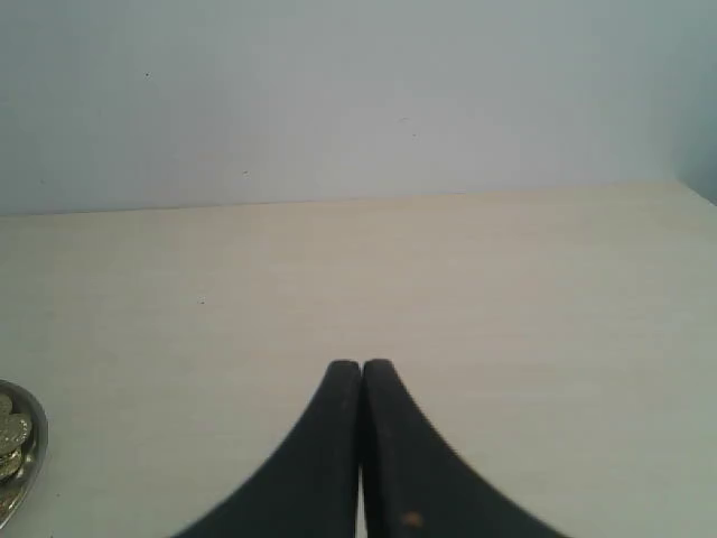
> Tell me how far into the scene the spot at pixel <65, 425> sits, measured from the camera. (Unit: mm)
382
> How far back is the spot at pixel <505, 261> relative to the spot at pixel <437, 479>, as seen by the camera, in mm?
473
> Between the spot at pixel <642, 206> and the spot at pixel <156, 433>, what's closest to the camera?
spot at pixel <156, 433>
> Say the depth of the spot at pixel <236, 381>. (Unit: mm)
412
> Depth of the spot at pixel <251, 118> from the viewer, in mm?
625
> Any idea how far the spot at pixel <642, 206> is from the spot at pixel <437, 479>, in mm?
656
